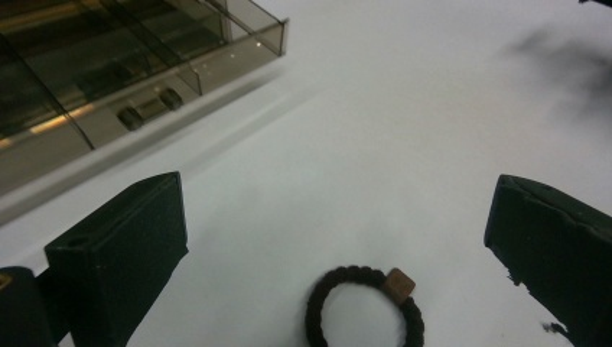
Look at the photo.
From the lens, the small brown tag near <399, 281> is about seventeen centimetres away.
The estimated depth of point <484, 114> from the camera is twenty-seven centimetres.
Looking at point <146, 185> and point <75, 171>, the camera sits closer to point <146, 185>.
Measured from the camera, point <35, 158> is fifteen centimetres away.
